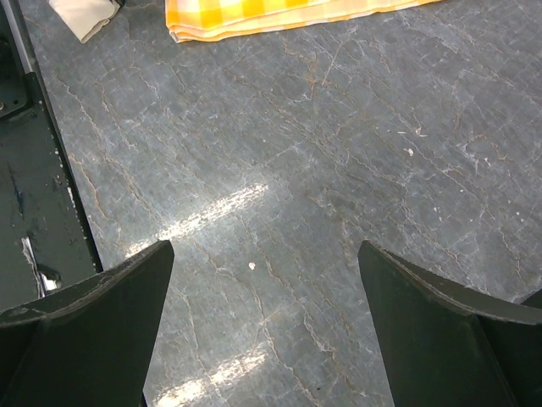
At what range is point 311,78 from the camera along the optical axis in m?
0.377

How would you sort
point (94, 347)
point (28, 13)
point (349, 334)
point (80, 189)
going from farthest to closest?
point (28, 13) → point (80, 189) → point (349, 334) → point (94, 347)

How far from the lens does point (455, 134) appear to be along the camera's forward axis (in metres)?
0.345

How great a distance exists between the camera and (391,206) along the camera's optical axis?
1.102 ft

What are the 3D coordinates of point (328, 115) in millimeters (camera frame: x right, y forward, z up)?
(65, 365, 97)

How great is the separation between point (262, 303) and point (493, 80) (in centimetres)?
34.0

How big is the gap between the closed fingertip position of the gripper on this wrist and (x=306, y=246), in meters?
0.194

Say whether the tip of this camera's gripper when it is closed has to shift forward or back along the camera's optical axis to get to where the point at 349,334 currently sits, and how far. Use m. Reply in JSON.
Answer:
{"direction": "forward", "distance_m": 0.166}

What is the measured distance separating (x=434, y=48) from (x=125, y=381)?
16.52 inches

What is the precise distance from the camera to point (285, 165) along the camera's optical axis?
14.09 inches

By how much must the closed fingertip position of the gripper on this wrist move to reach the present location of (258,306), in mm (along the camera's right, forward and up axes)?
(-9, 181, -81)

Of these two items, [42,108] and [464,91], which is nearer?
[464,91]

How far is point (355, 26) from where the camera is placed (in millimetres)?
385

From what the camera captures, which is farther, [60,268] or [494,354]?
[60,268]

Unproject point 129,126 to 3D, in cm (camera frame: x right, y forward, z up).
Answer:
(-16.6, 39.1, 9.2)

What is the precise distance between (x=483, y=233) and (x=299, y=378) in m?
0.226

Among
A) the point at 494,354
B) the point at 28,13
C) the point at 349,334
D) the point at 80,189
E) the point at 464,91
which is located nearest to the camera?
the point at 494,354

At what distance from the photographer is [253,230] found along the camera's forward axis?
1.137ft

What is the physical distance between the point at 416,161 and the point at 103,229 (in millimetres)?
345

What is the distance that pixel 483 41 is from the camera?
1.192 feet

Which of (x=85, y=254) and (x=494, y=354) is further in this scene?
(x=85, y=254)

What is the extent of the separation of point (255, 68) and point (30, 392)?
0.380 metres

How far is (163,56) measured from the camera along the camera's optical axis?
0.407 metres

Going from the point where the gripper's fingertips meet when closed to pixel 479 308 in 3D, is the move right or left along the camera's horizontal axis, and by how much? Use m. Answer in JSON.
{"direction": "right", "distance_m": 0.051}

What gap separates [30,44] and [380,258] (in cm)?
53.0

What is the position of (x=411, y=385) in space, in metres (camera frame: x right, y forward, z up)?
(0.042, 0.098, -0.054)

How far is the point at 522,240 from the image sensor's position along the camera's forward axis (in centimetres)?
31.5
